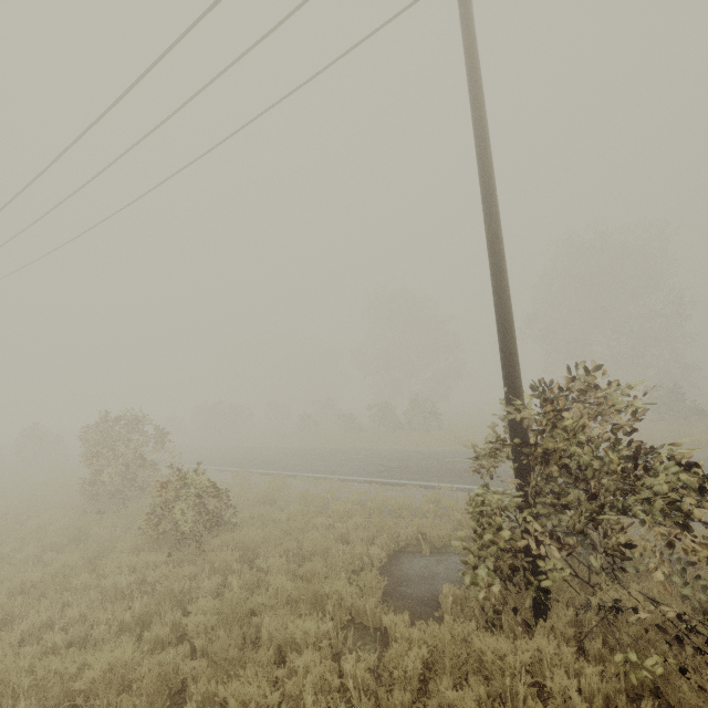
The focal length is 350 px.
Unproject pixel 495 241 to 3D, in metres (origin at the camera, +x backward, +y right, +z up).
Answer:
(-5.50, 2.19, 1.74)

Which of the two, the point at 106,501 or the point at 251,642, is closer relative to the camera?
the point at 251,642

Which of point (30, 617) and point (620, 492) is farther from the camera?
point (30, 617)

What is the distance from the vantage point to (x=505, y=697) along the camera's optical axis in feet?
13.2

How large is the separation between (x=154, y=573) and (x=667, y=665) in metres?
7.79

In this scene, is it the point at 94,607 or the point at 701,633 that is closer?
the point at 701,633

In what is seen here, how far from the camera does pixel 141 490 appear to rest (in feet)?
38.6

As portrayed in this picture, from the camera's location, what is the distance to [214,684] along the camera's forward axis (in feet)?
13.7

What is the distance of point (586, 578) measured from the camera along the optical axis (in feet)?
18.9

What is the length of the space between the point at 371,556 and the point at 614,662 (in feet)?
15.2

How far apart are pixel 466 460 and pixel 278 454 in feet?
35.3

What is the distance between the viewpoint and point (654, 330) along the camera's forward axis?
32.1 metres

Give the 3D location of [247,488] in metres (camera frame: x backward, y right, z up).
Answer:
(-13.22, -3.99, -5.02)

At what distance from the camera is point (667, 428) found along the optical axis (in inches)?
819

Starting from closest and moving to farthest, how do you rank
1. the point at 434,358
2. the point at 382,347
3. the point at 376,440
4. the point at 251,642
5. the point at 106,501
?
the point at 251,642 < the point at 106,501 < the point at 376,440 < the point at 434,358 < the point at 382,347

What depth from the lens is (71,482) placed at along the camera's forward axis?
1561 centimetres

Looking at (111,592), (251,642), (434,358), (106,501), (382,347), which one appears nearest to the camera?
(251,642)

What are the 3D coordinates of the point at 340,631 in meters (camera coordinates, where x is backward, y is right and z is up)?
(-5.47, -0.21, -4.28)

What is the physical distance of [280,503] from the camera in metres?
11.2

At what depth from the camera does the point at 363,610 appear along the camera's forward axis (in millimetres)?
5652
